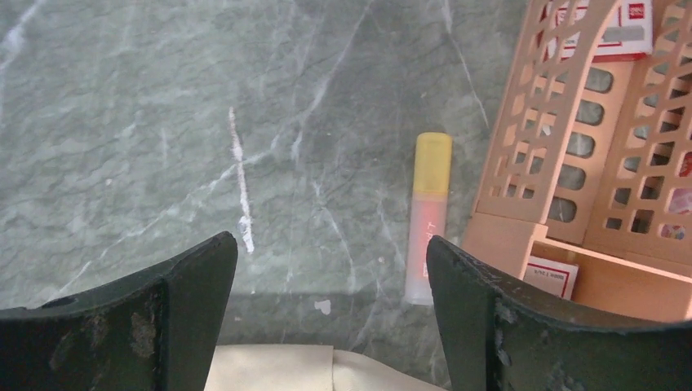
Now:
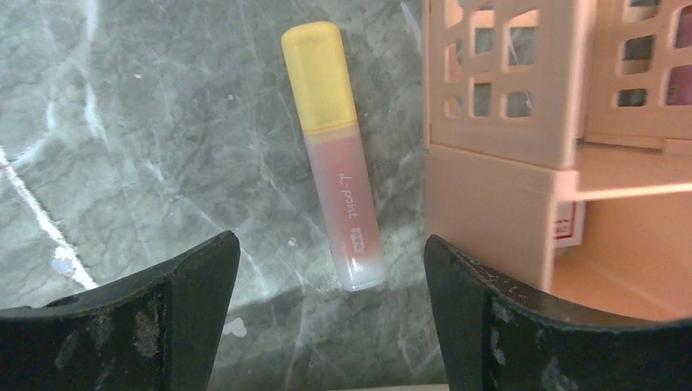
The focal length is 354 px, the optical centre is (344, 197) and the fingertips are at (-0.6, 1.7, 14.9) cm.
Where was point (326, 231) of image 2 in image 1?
[406, 259]
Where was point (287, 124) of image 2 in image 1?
[403, 184]
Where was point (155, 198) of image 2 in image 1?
[309, 204]
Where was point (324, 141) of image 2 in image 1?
[424, 199]
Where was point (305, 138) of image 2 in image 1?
[413, 194]
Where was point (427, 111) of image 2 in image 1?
[478, 192]
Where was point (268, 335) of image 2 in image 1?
[343, 320]
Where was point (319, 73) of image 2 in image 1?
[434, 160]
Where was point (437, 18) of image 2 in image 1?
[499, 139]
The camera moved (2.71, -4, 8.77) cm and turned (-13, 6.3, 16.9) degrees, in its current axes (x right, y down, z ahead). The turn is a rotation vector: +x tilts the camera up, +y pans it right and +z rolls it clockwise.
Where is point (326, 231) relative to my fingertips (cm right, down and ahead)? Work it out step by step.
Match in image 1: (406, 259)
Lens distortion: small
Without the rotation = (406, 259) rotated by (13, -6.3, -16.9) degrees = (370, 164)
Shift in y = 164 - 231 = -67 px
Pixels from centre = 164 - 197 = -33 px
Depth = (focal length * move down - pixels from centre * move ahead) / shift = (354 * (-4) - (-33) * 8.77) / (-67) = (-1416 - (-289.41)) / (-67) = -1126.59 / (-67) = 16.8 cm
Right of the camera = (x - centre x) * depth / focal length = (326 - 344) * 16.8 / 354 = -0.9 cm
Down from the camera = (y - centre y) * depth / focal length = (231 - 197) * 16.8 / 354 = 1.6 cm
Offset = (right, down, depth) - fingertips = (-0.9, 1.6, 16.8) - (-0.6, 1.7, 14.9) = (-0.3, -0.1, 1.9) cm
Between the fingers? maybe
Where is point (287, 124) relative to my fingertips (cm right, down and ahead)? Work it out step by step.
Match in image 1: (403, 184)
Lens distortion: small
Without the rotation = (403, 184) rotated by (13, -6.3, -16.9) degrees = (347, 92)
Shift in x = 347 - 287 = 60 px
Pixels from centre = 347 - 344 = 3 px
Depth = (focal length * move right - pixels from centre * move ahead) / shift = (354 * 2.71 - 3 * 8.77) / 60 = (959.34 - 26.31) / 60 = 933.03 / 60 = 15.6 cm
Right of the camera = (x - centre x) * depth / focal length = (287 - 344) * 15.6 / 354 = -2.5 cm
Down from the camera = (y - centre y) * depth / focal length = (124 - 197) * 15.6 / 354 = -3.2 cm
Offset = (right, down, depth) - fingertips = (-2.5, -3.2, 15.6) - (-0.6, 1.7, 14.9) = (-1.9, -4.9, 0.7) cm
Between the fingers? no
